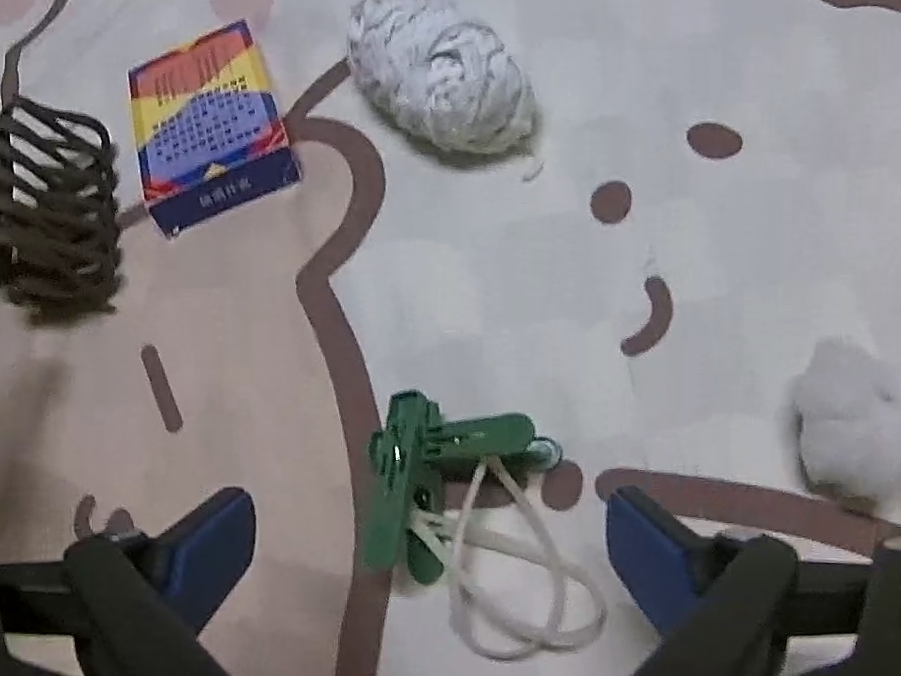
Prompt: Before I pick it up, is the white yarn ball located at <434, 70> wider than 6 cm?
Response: nope

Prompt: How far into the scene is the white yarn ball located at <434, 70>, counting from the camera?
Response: About 23.9 cm.

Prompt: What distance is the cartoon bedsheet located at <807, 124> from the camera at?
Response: 23.6 cm, roughly.

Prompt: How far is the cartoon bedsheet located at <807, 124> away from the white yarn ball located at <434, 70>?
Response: ~13.3 cm

